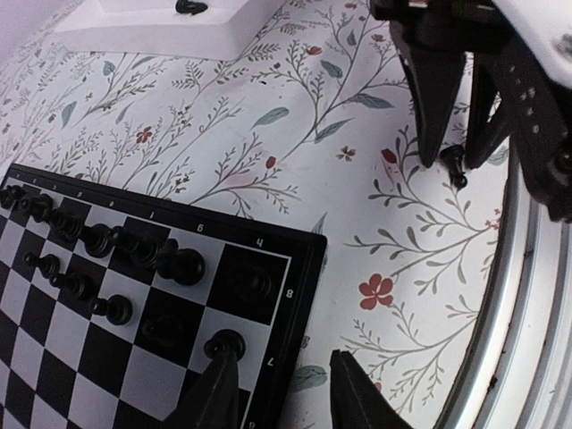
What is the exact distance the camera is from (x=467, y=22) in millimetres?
84

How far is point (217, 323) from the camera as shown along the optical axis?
130 mm

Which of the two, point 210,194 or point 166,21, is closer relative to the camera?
point 210,194

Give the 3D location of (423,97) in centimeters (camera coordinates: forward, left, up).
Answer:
(11.8, -6.1, 4.9)

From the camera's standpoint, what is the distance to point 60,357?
128mm

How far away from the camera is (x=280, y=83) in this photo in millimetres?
203

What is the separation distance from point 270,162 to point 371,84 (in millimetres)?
92

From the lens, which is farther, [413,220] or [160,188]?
[160,188]

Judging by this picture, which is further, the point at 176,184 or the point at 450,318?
the point at 176,184

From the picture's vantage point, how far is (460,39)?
0.090 m

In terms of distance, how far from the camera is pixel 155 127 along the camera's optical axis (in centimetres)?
20.3

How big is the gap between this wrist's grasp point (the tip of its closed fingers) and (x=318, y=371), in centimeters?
4.8

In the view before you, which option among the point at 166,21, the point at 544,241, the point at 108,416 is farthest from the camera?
the point at 166,21

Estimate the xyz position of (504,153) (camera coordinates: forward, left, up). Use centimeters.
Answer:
(16.3, -14.6, 3.7)

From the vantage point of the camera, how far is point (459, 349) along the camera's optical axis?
0.125 meters

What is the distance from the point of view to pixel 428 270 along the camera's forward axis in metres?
0.143

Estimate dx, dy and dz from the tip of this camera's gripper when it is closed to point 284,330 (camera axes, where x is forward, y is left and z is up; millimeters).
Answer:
(32, 0, 0)

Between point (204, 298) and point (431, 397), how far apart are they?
0.122m

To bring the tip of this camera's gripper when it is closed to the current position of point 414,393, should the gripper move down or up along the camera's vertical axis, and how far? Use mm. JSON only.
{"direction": "down", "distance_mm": 37}

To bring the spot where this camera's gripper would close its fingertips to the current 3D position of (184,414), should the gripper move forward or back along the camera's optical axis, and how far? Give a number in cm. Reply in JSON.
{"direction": "back", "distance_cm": 3.7}

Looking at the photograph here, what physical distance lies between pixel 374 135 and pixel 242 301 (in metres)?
0.123

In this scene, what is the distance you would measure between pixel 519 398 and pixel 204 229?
0.193 metres

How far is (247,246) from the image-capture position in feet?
0.467

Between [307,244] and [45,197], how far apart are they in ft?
0.606

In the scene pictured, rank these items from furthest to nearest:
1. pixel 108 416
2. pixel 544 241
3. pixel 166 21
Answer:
pixel 166 21, pixel 544 241, pixel 108 416

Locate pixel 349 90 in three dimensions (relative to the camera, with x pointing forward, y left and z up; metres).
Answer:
(0.194, -0.045, 0.081)

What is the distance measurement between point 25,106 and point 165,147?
246 millimetres
